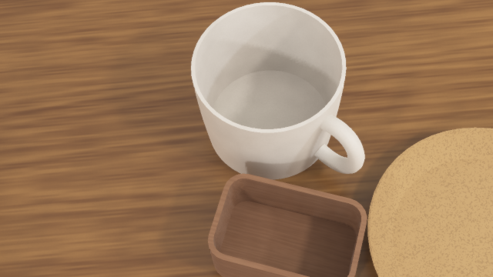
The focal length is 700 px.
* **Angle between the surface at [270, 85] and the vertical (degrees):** 90°
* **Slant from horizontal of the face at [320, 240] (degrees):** 0°
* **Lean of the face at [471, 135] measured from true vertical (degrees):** 50°
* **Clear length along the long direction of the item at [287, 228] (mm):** 78 millimeters
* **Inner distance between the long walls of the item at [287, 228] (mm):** 48 millimeters
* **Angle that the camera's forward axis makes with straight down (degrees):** 27°
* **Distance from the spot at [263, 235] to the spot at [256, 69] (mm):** 119 millimeters
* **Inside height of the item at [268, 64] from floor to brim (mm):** 68 millimeters
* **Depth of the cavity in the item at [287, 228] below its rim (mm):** 35 millimeters
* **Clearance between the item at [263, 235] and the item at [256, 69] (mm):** 12 millimeters
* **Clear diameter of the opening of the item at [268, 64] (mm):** 86 millimeters
